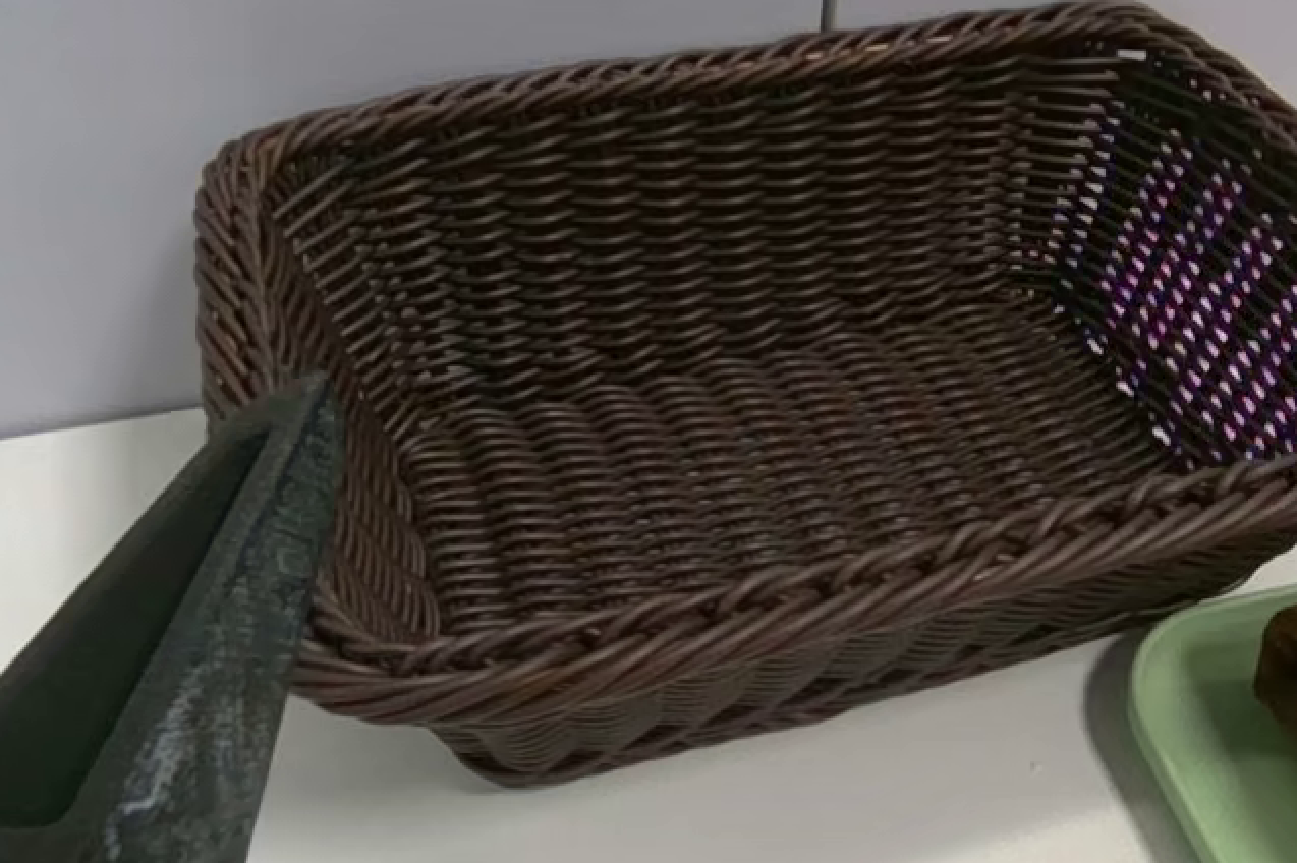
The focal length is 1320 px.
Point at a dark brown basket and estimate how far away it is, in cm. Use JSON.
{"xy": [850, 336], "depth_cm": 43.9}
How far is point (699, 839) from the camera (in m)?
0.33
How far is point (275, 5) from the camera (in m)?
0.34
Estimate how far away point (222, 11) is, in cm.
34.0
